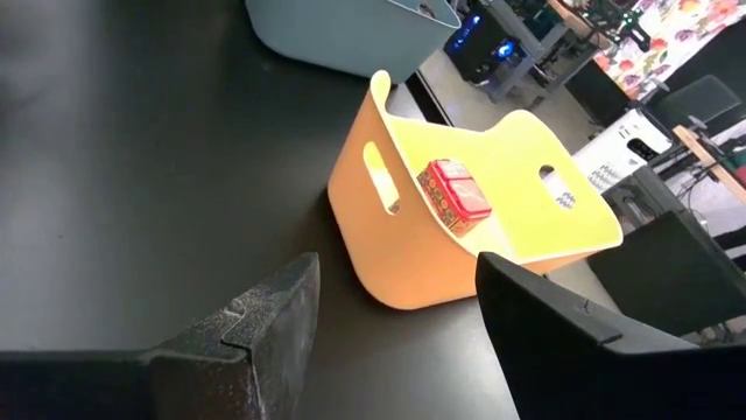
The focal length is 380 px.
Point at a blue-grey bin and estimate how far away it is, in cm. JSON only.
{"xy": [361, 36], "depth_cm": 45.6}
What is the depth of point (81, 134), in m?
0.269
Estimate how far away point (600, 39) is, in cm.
277.1
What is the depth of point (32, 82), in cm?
27.3
